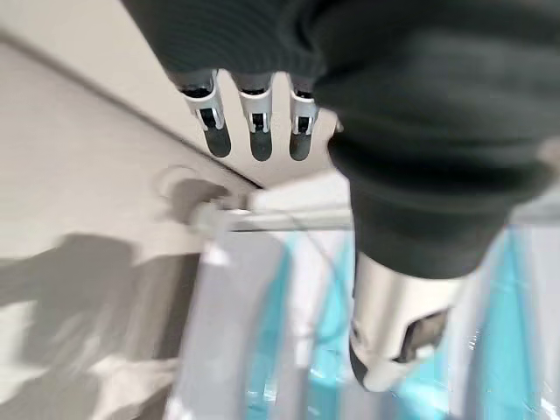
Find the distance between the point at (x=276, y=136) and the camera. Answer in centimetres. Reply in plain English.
Looking through the camera, the point at (x=276, y=136) is about 67.3cm away.
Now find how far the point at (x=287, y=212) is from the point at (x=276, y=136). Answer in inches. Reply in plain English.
The distance separating the point at (x=276, y=136) and the point at (x=287, y=212) is roughly 8.4in.
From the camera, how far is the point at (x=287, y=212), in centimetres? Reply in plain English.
The point at (x=287, y=212) has a depth from the camera of 58.8cm.
